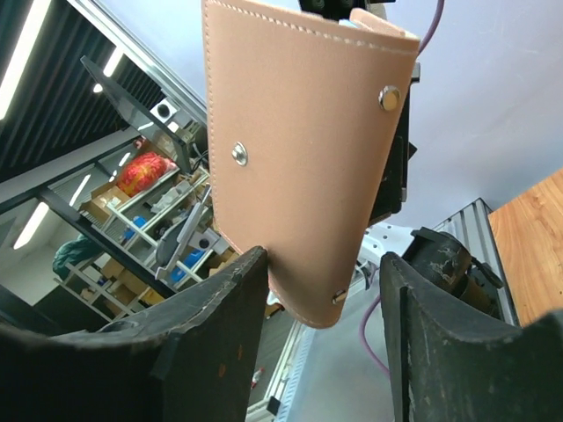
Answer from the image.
is the metal snap stud at (390, 94) left of the jaws
Return a boolean.
=> false
Compute the depth of the card holder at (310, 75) in camera coordinates. Roughly is fine.
=> 4 in
what is distance of the metal snap stud at (390, 94) to the camera
Roughly is fine.
=> 4 in
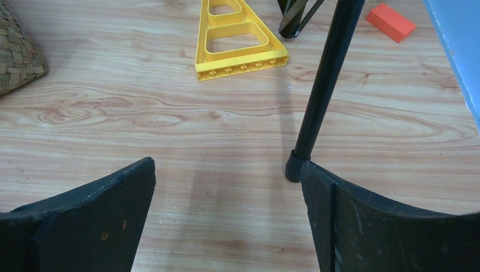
is the wicker tray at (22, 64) left of the jaws
Return a boolean.
=> true
Compute the depth of the wicker tray in camera coordinates. Roughly is fine.
=> 8 in
